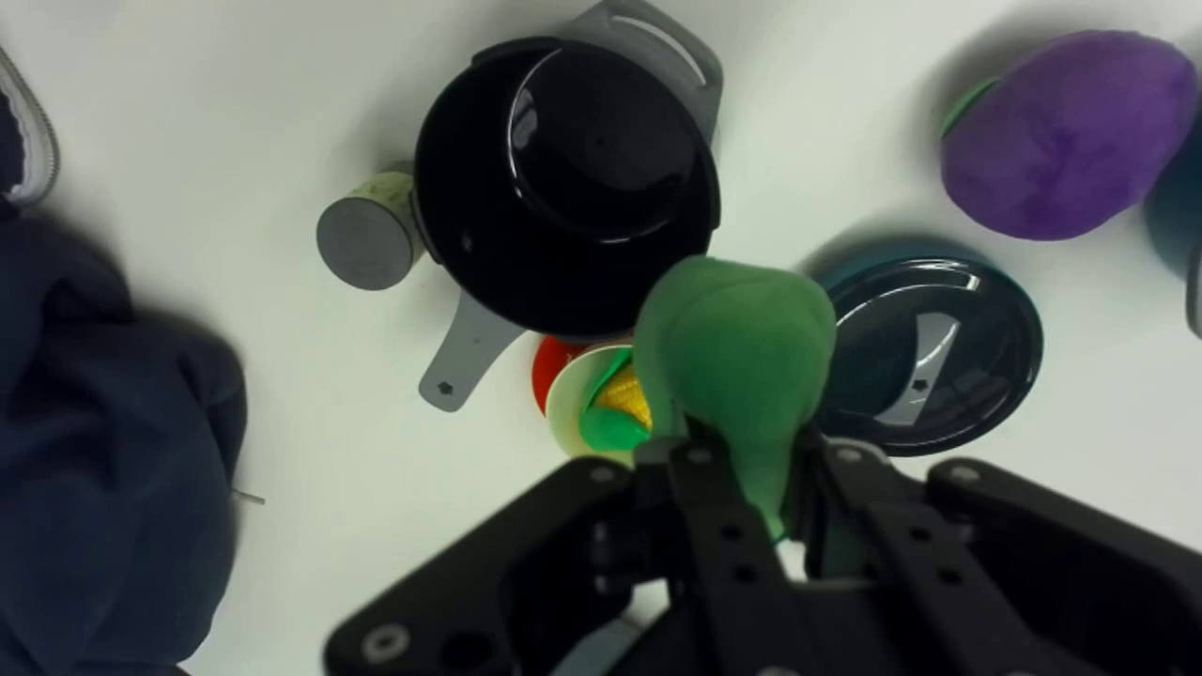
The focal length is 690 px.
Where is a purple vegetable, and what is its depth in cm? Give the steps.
Position in the image: (1066, 137)
Edges: (1018, 62), (1131, 207)
Size in the image = sqrt((1131 - 1018)^2 + (207 - 62)^2) = 184 px
Real size ≈ 6.7 cm
Distance from the camera = focal length * real size / size in the image = 690 * 6.7 / 184 = 25.1 cm
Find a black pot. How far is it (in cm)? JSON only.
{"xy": [470, 197], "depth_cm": 29.3}
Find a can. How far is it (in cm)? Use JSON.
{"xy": [365, 243], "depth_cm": 29.7}
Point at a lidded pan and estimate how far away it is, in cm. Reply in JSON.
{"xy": [929, 376], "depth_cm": 31.9}
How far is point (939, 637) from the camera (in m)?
0.08
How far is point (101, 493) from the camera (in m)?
0.37
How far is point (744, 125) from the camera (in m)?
0.32
